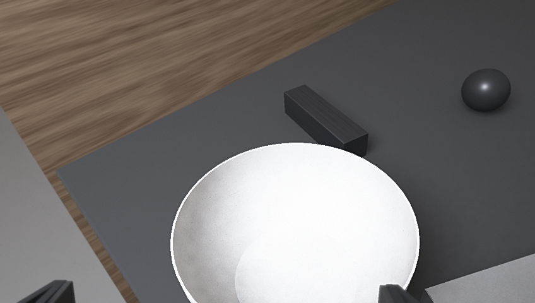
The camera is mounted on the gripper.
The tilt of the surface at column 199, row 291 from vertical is 25°.
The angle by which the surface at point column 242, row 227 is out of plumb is 40°.
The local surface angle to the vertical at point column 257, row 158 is 4°.
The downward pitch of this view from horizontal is 40°.
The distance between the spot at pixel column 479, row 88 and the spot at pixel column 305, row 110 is 6 inches.
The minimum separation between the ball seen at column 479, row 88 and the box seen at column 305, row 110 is 4 inches.
